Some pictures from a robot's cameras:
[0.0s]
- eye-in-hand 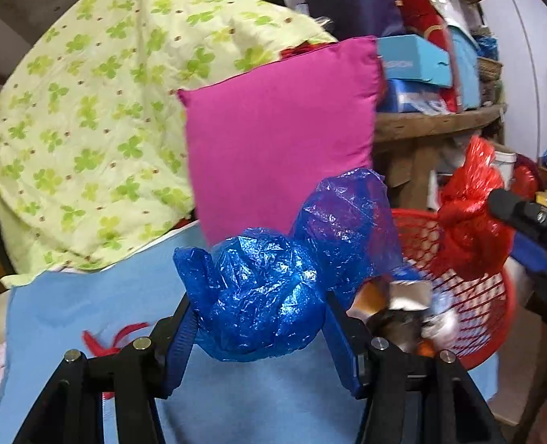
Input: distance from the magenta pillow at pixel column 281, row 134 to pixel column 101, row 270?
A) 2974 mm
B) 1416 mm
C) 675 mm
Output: C
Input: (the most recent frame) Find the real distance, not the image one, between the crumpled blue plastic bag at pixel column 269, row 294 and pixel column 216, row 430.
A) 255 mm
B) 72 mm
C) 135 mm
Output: A
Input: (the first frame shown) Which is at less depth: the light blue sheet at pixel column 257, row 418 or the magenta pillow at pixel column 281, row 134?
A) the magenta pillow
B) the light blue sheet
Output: B
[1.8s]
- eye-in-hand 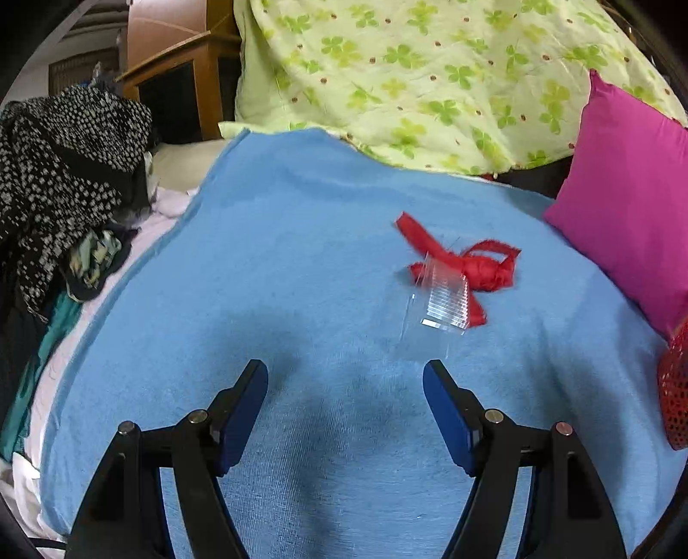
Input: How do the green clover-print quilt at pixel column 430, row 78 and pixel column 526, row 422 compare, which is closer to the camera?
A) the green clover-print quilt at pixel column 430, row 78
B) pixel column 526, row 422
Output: B
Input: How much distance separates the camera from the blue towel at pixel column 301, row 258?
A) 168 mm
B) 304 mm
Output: B
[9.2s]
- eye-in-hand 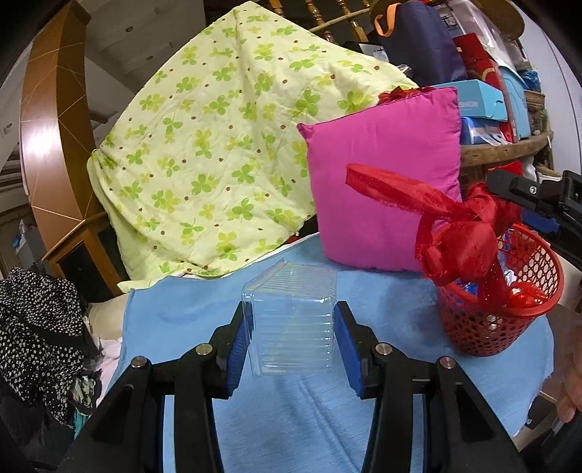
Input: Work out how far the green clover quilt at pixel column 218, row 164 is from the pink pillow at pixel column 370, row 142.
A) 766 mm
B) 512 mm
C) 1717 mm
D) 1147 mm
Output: A
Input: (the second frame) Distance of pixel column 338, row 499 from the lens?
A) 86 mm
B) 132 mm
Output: B
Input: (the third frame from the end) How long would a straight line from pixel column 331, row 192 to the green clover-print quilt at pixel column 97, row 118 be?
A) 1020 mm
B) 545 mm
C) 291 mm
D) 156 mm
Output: A
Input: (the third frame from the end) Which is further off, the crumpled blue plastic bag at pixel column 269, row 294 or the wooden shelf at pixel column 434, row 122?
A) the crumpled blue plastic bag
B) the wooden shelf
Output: B
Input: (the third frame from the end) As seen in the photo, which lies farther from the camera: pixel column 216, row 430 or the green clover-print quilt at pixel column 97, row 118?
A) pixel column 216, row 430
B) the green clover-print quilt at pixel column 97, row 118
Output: B
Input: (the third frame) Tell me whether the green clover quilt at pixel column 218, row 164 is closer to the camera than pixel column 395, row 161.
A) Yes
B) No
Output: B
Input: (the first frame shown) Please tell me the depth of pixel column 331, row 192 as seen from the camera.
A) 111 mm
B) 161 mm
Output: A
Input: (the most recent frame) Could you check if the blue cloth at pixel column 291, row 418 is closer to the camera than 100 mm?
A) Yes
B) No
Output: B
